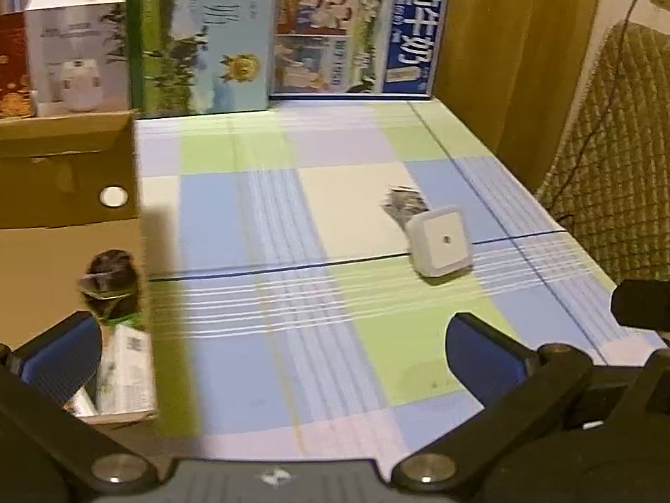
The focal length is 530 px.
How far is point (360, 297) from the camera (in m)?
0.489
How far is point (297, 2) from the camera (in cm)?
74.4
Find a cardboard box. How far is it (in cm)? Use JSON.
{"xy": [360, 25], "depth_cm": 77.8}
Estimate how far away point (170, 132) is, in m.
0.728
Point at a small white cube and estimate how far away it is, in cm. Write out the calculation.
Position in the image: (439, 239)
Edges: (432, 209), (445, 275)
Size in the image = √((445 − 432)² + (275 − 209)²) = 67 px
True size ≈ 6.8 cm
Distance from the camera = focal length × true size ÷ size in the image = 530 × 6.8 ÷ 67 = 53.8 cm
